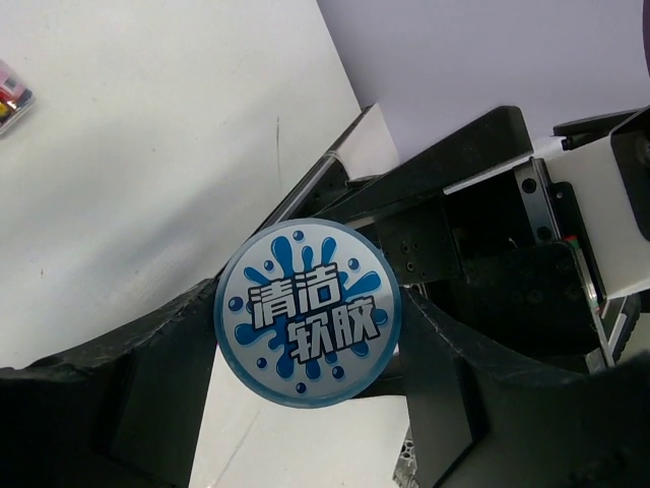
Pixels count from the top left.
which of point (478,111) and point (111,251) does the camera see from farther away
point (478,111)
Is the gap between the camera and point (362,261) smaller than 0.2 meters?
Yes
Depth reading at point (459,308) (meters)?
0.190
